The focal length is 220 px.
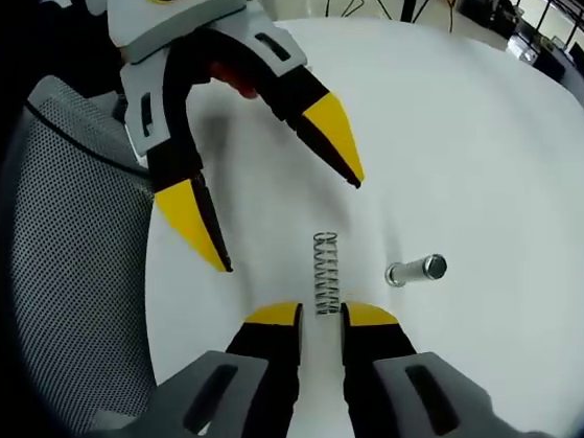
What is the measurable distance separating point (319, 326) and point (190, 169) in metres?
0.117

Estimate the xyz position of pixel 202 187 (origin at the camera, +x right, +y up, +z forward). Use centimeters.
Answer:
(-4.3, 1.4, 9.9)

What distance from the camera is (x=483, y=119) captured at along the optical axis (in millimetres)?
165

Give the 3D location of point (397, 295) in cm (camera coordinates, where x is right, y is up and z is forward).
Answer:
(6.9, -5.2, 12.9)

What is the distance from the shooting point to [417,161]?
0.159 metres

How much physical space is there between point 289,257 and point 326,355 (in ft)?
0.235

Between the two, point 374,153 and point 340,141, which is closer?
point 340,141

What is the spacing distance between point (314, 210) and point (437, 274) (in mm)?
96

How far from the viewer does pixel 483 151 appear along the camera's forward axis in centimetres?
15.3

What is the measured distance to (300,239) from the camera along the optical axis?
5.97 inches

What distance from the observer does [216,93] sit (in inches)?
8.74

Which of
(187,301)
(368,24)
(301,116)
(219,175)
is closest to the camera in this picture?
(301,116)

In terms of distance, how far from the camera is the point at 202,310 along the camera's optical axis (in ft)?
0.472

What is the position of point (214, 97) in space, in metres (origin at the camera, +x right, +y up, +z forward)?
(-0.093, 0.139, 0.220)

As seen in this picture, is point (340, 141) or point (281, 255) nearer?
point (340, 141)

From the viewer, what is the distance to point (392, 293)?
0.130m

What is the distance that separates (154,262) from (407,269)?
19.0 cm

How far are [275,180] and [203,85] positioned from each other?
0.190 meters

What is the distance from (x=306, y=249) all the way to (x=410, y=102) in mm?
181

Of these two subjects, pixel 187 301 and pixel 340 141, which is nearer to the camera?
pixel 340 141

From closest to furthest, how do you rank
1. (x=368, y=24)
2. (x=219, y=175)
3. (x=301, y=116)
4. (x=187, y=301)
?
(x=301, y=116) → (x=187, y=301) → (x=219, y=175) → (x=368, y=24)

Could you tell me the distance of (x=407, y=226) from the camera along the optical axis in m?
0.143

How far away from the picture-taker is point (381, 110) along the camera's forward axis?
18.1cm
